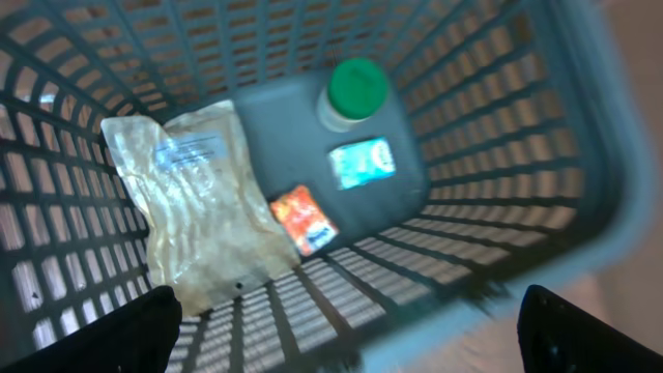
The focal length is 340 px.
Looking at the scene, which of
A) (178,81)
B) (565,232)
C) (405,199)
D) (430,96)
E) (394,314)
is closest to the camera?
(394,314)

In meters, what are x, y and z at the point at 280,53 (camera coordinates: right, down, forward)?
(-0.058, -0.148, 0.370)

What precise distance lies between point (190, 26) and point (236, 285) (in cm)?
25.9

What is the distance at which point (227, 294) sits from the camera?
0.362 meters

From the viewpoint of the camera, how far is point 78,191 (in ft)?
0.879

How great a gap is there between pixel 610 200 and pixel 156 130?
411mm

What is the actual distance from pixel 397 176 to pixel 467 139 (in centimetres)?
11.6

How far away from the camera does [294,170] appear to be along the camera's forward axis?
0.437 m

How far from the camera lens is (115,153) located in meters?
0.333

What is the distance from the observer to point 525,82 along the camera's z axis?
293 millimetres

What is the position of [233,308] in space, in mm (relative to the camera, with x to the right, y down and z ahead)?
(-100, 121, 336)

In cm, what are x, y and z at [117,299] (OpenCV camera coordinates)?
(-17.5, 9.1, 27.0)

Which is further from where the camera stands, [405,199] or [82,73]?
[405,199]

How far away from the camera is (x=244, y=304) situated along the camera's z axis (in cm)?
33.6

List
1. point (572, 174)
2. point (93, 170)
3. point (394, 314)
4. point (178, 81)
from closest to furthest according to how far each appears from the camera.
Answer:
point (394, 314) → point (572, 174) → point (93, 170) → point (178, 81)

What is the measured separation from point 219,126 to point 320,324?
26.2 cm

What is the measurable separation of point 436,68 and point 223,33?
0.770 ft

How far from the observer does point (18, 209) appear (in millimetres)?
202

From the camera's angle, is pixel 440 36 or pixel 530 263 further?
pixel 440 36

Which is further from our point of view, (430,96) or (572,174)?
(430,96)

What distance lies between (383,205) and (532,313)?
37.7 cm

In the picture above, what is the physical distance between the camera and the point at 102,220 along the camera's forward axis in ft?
0.945

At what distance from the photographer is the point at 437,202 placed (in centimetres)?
44.0
